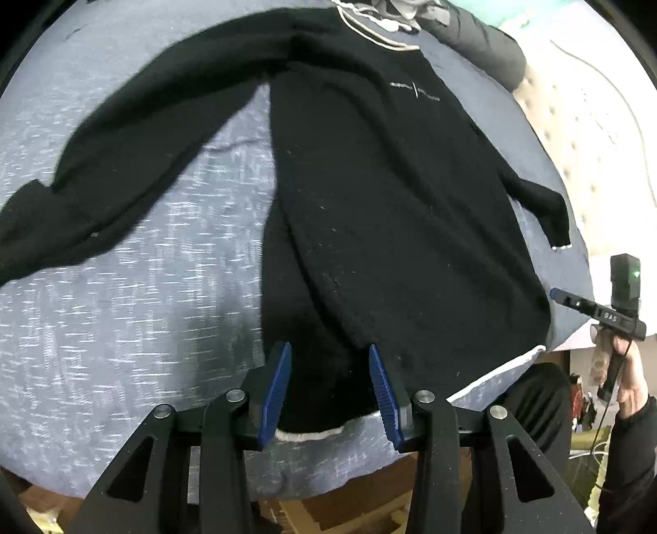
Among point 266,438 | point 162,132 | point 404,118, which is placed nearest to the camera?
point 266,438

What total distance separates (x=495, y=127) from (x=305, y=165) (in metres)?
0.637

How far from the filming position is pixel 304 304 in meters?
0.179

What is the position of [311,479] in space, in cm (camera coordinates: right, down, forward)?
(-1.2, 15.0, 14.9)

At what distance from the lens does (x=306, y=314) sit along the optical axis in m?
0.177

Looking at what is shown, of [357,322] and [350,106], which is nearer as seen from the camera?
[357,322]

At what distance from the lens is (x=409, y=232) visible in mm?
225

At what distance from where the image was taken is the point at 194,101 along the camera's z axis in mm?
167

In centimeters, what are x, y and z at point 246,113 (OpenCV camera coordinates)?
(-7.8, -16.0, 19.6)

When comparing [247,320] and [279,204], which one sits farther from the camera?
[279,204]

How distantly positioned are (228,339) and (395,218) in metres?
0.174

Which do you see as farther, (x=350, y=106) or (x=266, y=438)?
(x=350, y=106)

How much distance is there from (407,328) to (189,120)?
0.254 metres

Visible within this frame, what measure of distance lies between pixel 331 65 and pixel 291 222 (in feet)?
0.690

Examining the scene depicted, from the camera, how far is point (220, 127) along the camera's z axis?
0.597 ft

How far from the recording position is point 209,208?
0.553ft

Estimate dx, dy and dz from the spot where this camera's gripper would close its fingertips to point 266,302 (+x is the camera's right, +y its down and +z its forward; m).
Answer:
(-0.042, -0.020, 0.039)

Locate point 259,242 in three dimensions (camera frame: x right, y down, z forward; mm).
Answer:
(-50, -28, 179)

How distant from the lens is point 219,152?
0.588 feet

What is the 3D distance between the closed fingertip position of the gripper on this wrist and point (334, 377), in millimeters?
52

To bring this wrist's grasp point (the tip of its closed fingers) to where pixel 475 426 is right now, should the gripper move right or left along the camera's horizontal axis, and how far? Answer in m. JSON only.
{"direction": "right", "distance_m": 0.047}

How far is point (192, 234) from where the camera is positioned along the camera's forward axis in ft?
0.521

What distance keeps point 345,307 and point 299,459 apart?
11.7cm

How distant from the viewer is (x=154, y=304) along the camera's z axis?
0.136 meters

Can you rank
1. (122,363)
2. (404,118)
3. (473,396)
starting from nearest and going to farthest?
(122,363) → (473,396) → (404,118)

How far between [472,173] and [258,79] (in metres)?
0.294

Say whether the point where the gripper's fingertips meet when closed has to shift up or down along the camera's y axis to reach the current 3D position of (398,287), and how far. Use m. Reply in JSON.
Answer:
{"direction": "up", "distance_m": 0.029}
